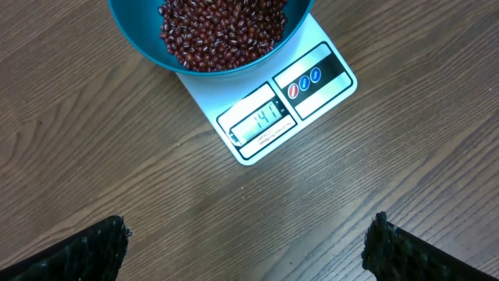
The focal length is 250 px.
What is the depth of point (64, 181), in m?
0.296
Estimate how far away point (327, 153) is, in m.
0.278
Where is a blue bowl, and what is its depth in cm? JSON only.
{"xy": [137, 16], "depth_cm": 22.4}
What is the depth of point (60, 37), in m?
0.308
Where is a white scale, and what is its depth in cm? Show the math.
Location: (260, 104)
Endpoints: (211, 122), (329, 40)
Size in pixels = √((329 − 211)² + (122 − 40)²) = 144 px
True size ≈ 15.2 cm
Distance from the camera = focal length × true size / size in pixels = 250 × 15.2 / 144 = 26.4 cm
